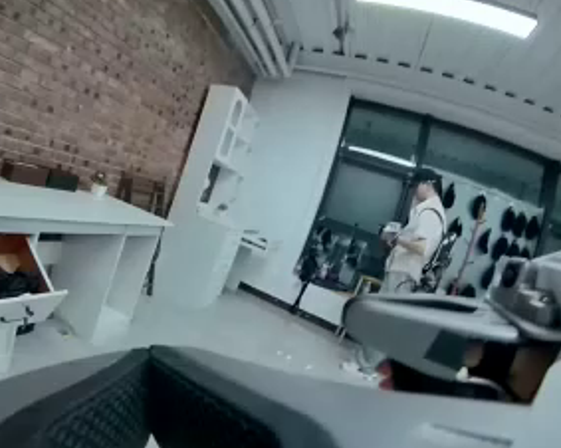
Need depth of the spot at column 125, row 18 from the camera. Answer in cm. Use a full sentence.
Seen from the camera, the spot at column 125, row 18 lies at a depth of 139.0 centimeters.
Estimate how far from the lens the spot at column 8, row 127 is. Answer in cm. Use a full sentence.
From where the picture was taken, the spot at column 8, row 127 is about 92.7 centimeters away.
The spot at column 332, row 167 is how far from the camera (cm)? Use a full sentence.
The distance between the lens and the spot at column 332, row 167 is 367.0 centimeters.
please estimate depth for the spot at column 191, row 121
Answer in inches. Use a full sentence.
Measured from the camera, the spot at column 191, row 121 is 98.5 inches away.
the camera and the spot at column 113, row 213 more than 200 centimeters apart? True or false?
False
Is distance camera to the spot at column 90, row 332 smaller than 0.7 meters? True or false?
False
